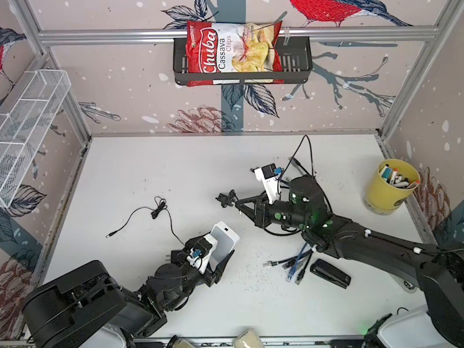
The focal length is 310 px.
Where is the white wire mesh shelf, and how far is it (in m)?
(4, 162), 0.746 m
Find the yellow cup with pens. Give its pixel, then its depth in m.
(393, 180), 0.937 m
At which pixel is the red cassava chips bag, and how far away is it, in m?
(212, 46), 0.906 m
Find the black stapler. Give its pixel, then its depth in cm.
(321, 268), 85.6 cm
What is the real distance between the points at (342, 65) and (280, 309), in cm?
80.9
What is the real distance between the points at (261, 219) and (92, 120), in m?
0.846
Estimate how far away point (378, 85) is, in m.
1.120
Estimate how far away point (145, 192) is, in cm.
107.6
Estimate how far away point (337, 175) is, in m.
1.107
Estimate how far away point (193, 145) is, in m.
1.260
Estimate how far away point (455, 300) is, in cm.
43.6
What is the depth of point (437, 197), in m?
0.994
